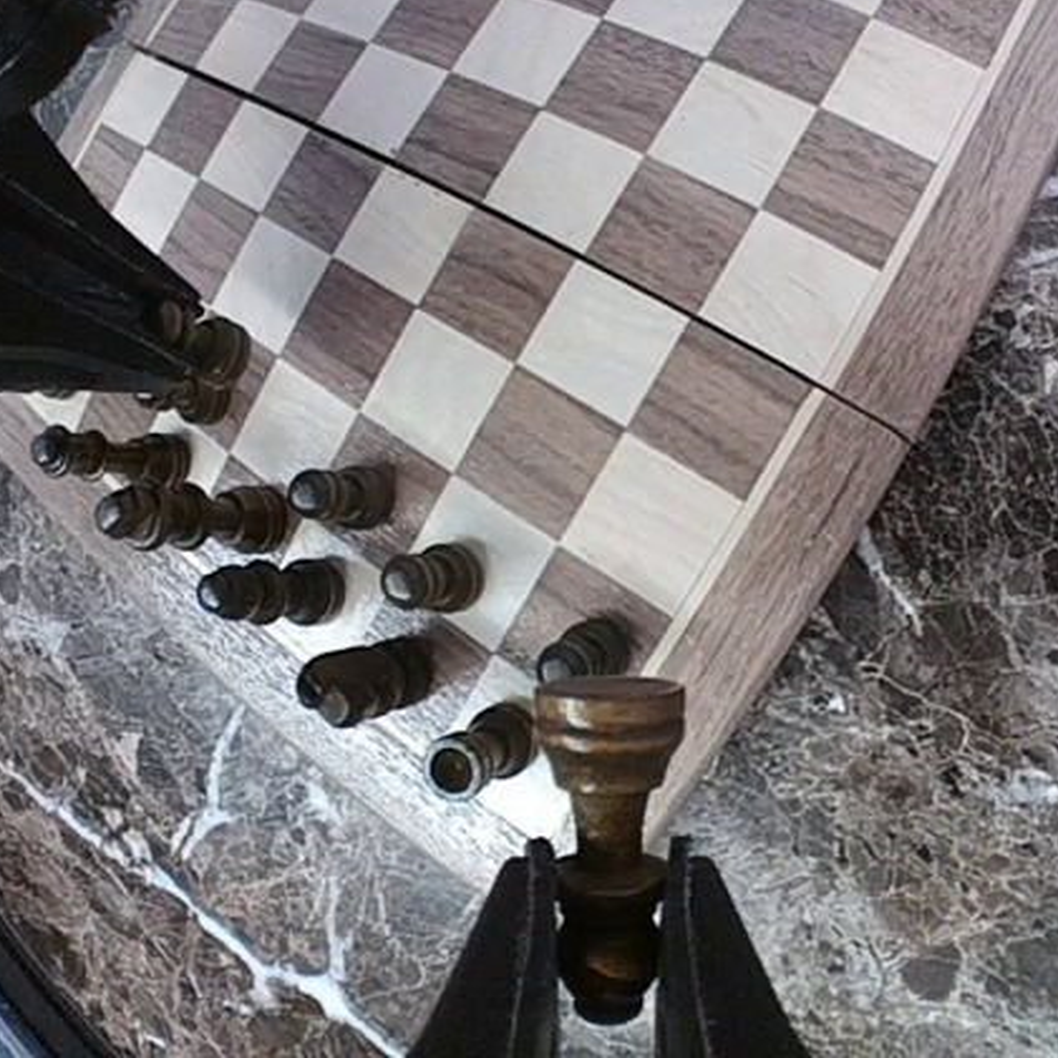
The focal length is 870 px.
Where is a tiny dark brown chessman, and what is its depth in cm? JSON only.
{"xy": [260, 593], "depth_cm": 17.5}
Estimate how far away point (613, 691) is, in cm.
8.8
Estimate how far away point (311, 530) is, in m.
0.209
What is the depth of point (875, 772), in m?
0.193
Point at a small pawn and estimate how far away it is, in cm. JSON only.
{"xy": [439, 580], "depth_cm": 18.0}
